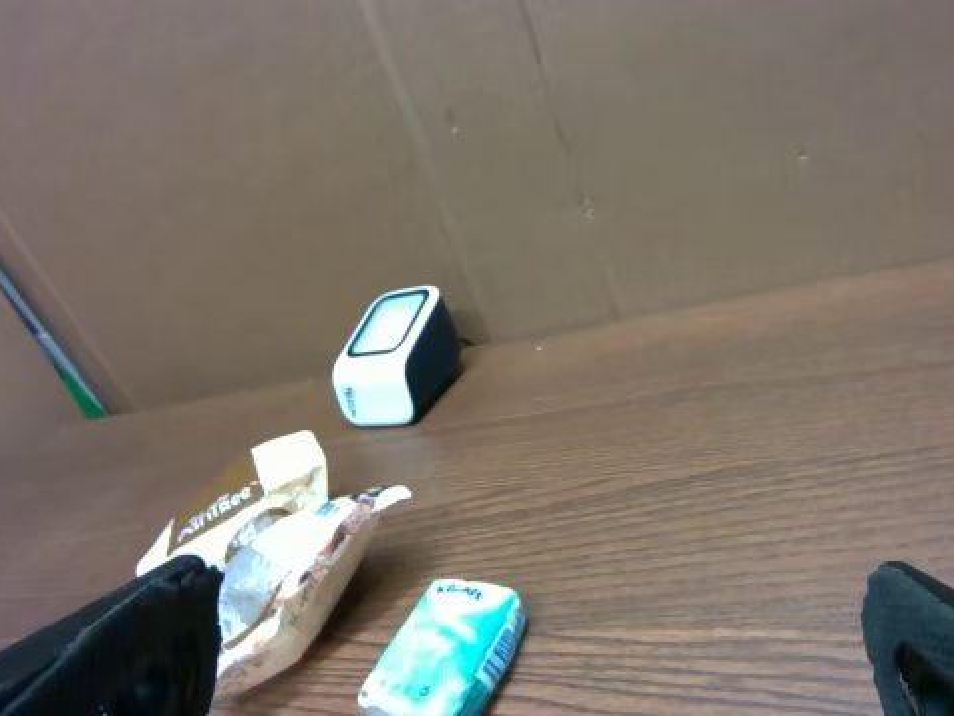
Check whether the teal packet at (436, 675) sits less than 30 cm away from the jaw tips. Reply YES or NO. YES
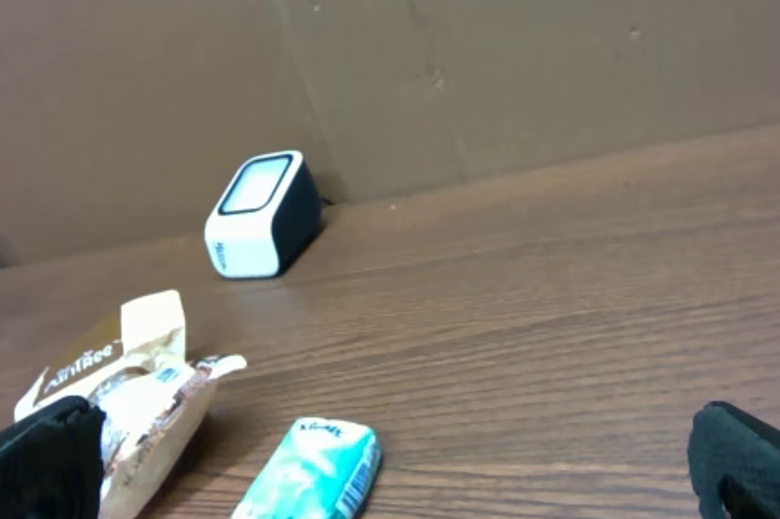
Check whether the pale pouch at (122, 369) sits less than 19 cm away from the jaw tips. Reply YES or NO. NO
